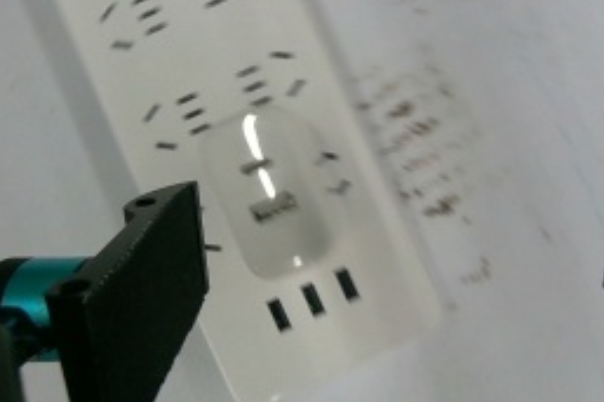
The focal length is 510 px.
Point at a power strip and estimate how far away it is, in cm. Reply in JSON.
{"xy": [200, 43], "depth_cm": 19.4}
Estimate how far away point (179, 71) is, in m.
0.193
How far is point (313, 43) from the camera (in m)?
0.195
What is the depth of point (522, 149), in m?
0.224
